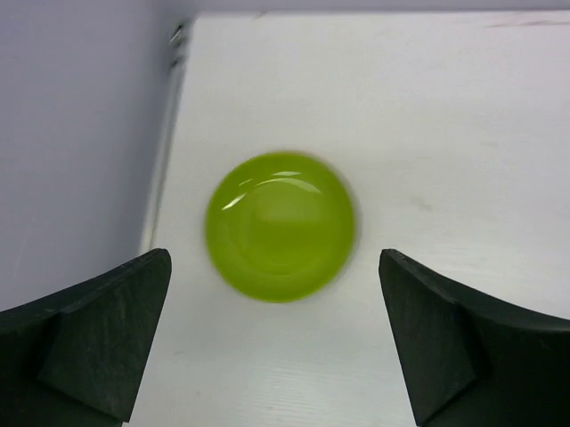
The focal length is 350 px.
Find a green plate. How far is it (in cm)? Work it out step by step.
Pixel: (280, 227)
Opposite edges: (280, 152), (280, 302)
Size in pixels = 302 - 152 = 150 px
True size ≈ 16.7 cm
Distance = focal length × true size / size in pixels = 350 × 16.7 / 150 = 39.0 cm
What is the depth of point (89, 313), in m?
0.090
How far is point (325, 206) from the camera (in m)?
0.376
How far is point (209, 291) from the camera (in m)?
0.390
